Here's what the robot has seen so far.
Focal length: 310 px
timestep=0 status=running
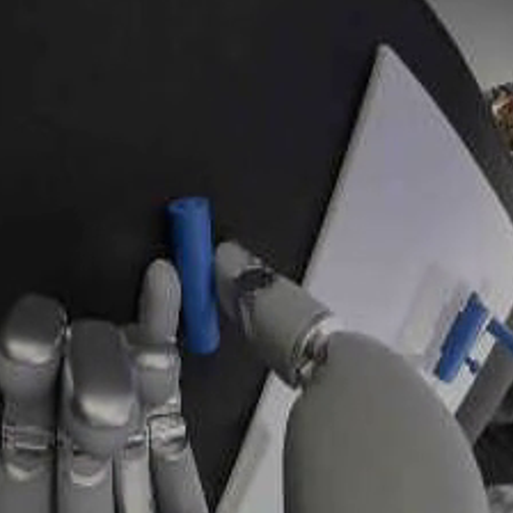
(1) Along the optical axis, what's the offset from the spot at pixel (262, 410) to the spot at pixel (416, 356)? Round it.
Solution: Something like 7 cm.
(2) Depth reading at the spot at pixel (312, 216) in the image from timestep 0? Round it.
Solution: 15 cm or so.
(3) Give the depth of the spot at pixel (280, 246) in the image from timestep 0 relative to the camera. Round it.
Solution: About 14 cm from the camera.
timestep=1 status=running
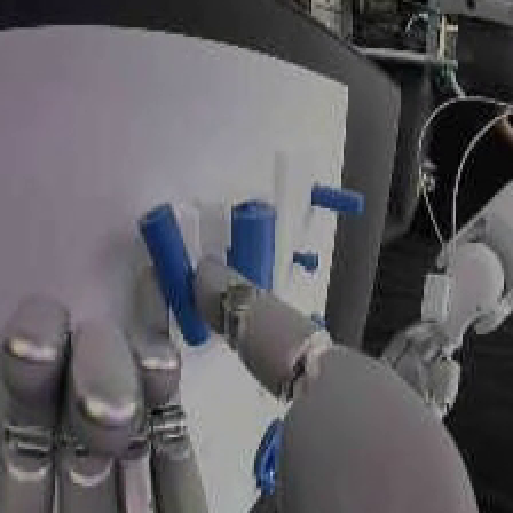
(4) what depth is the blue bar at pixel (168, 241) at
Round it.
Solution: The camera is 12 cm from the blue bar at pixel (168, 241).
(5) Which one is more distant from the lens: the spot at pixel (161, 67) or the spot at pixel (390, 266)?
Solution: The spot at pixel (390, 266) is the more distant one.
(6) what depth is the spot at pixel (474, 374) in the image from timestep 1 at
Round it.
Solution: It's roughly 138 cm from the lens.
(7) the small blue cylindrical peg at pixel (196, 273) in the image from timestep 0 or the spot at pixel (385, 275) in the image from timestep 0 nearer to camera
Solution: That would be the small blue cylindrical peg at pixel (196, 273) in the image from timestep 0.
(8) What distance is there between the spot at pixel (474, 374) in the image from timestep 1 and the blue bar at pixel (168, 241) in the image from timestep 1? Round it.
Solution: 180 cm
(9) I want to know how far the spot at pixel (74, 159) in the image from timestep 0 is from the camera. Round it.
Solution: The depth is 9 cm.
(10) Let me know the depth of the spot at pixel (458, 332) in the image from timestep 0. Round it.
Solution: I'd estimate 21 cm.
